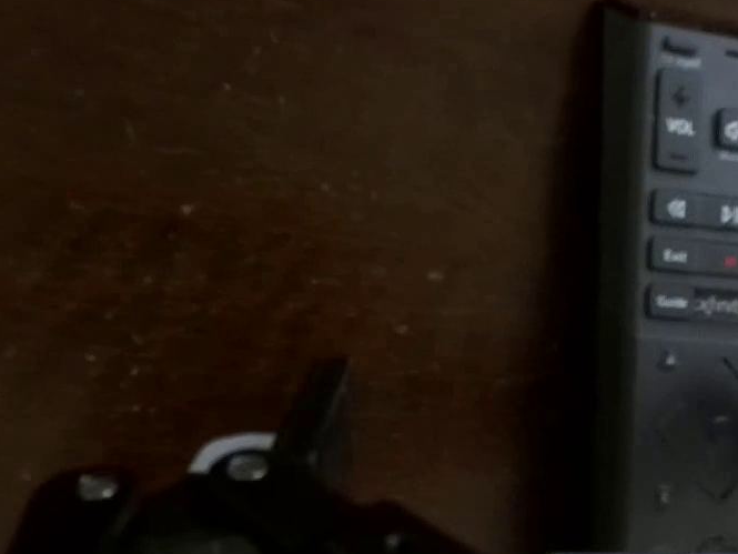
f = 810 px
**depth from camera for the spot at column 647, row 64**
Approx. 15.6 centimeters

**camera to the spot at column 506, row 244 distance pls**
Approx. 16.7 centimeters

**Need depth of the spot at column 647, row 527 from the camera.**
Approx. 15.0 centimeters

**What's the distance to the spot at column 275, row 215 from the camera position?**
Approx. 15.6 centimeters

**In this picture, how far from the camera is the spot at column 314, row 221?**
Approx. 15.8 centimeters

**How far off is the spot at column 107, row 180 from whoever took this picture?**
Approx. 14.8 centimeters

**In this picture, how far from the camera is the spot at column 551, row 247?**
Approx. 17.0 centimeters

